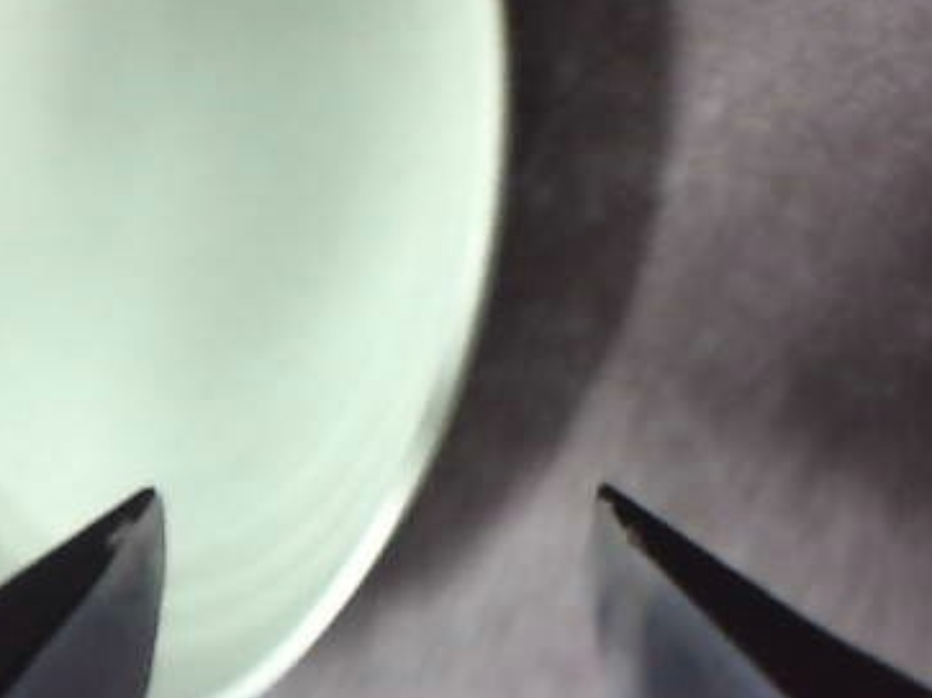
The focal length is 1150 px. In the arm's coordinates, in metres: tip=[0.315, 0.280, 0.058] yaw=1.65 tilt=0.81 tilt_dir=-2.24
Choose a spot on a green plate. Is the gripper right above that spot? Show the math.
Green plate: at (134, 150)
Where the gripper would land: (565, 508)
Error right in the picture ≈ -0.087 m
Error up in the picture ≈ 0.065 m
Picture right, in the arm's axes = (cos(yaw), sin(yaw)) = (cos(1.65), sin(1.65)) = (-0.079, 0.997)
Picture up, in the arm's axes = (-sin(yaw), cos(yaw)) = (-0.997, -0.079)
Move = error right × picture right + error up × picture up = -0.087 × (-0.079, 0.997) + 0.065 × (-0.997, -0.079) = (-0.058, -0.092) m
New position = tip + move = (0.315, 0.280) + (-0.058, -0.092) = (0.257, 0.188) m
Length of the move = √((-0.058)² + (-0.092)²) = 0.109 m
Lined up (within 0.02 m)? 0.109 ≥ 0.02, so no
